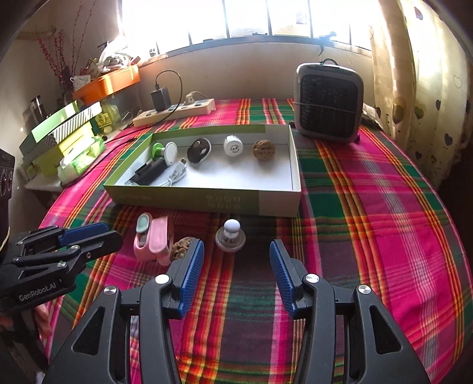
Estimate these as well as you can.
Operator: Tap the white cap at 233,145 on its left side, camera view. Does the white cap at 233,145 end up closer or farther, relative to the black flashlight? Return JSON.
Robot: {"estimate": "farther"}
Operator: Subtracting the camera distance of the black flashlight from that of the power strip, is the result negative or positive? Return JSON.
Robot: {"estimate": "positive"}
Operator: Sliding the camera sideways to get the green spool out of the shot quickest, which way should it move, left or right? Return JSON.
Robot: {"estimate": "right"}
Operator: To drop the black flashlight out of the shot soonest, which way should the camera pan, right or left? Return JSON.
Robot: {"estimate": "right"}
